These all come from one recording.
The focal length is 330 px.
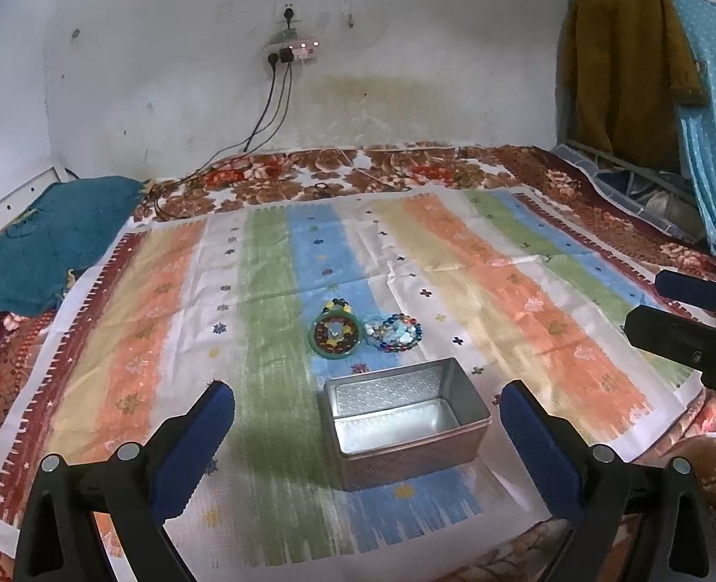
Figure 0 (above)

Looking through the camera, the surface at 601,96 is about 0.849 m away.
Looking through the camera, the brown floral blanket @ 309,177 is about 0.984 m away.
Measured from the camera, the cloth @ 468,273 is 0.576 m away.
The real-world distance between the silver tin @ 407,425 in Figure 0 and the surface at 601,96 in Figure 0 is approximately 1.390 m.
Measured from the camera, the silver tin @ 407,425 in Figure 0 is 0.328 m away.
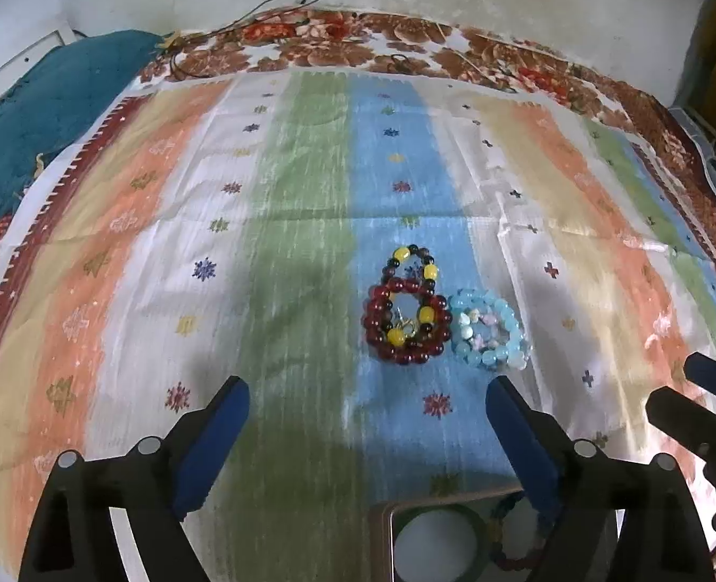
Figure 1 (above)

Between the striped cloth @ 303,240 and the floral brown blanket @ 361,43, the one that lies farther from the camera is the floral brown blanket.
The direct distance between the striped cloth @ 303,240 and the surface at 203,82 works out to 0.489 m.
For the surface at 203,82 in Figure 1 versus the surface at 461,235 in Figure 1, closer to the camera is the surface at 461,235 in Figure 1.
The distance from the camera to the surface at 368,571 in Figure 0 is 0.194 m.
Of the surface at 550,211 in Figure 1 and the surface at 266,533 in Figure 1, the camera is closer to the surface at 266,533 in Figure 1.
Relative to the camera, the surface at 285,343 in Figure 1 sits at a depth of 0.236 m.
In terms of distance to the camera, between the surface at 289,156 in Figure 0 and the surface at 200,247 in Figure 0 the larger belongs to the surface at 289,156 in Figure 0.
